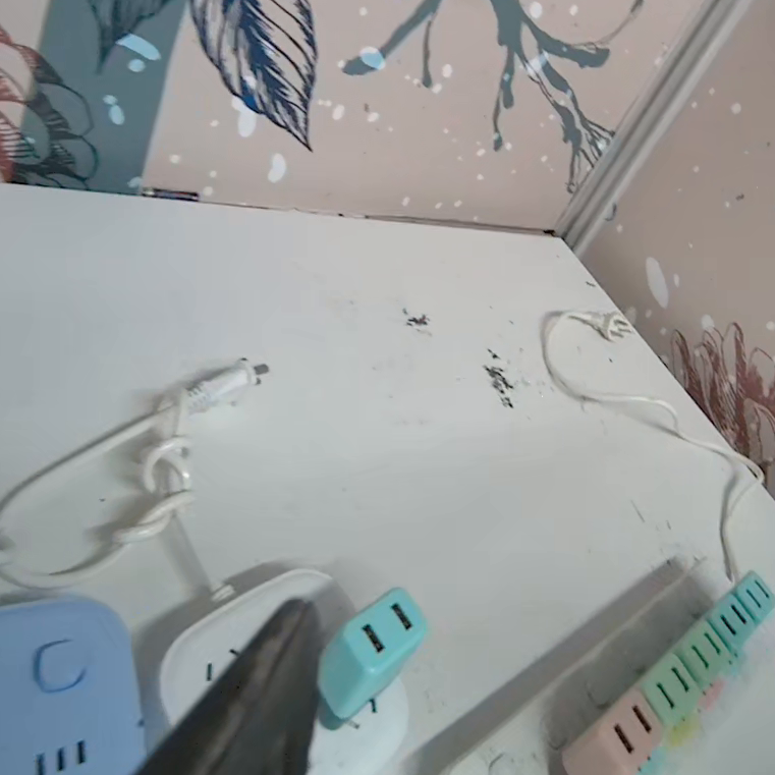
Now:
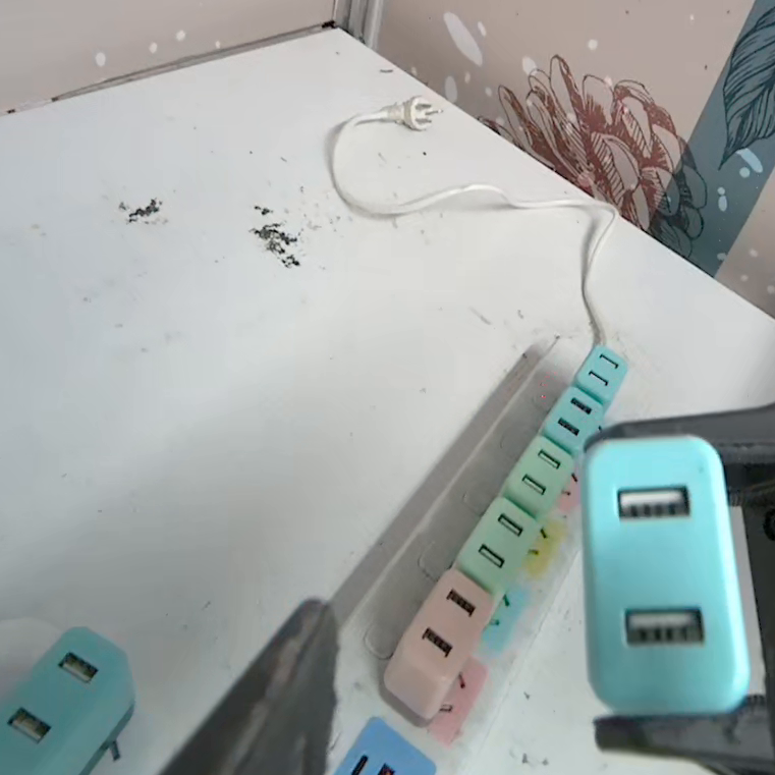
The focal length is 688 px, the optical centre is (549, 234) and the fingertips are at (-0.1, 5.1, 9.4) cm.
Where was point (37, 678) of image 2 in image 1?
[377, 610]
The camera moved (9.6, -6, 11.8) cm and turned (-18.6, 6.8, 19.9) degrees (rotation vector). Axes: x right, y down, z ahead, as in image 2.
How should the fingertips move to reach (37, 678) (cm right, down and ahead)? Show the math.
In image 1: (377, 610)
Lens distortion: small
Without the rotation = (377, 610) rotated by (18.6, -6.8, -19.9) degrees = (406, 409)
Shift in x = 406 - 37 = 369 px
Pixels from centre = 406 - 549 = -143 px
Depth = (focal length × move right - pixels from centre × move ahead) / shift = (688 × 9.6 - (-143) × 11.8) / 369 = (6604.8 - (-1687.4)) / 369 = 8292.2 / 369 = 22.5 cm
Right of the camera ≈ -16.8 cm
Down from the camera ≈ 13.6 cm
Offset = (right, down, depth) - fingertips = (-16.8, 13.6, 22.5) - (-0.1, 5.1, 9.4) = (-16.7, 8.5, 13.1) cm
Would the fingertips close on that exact spot? no
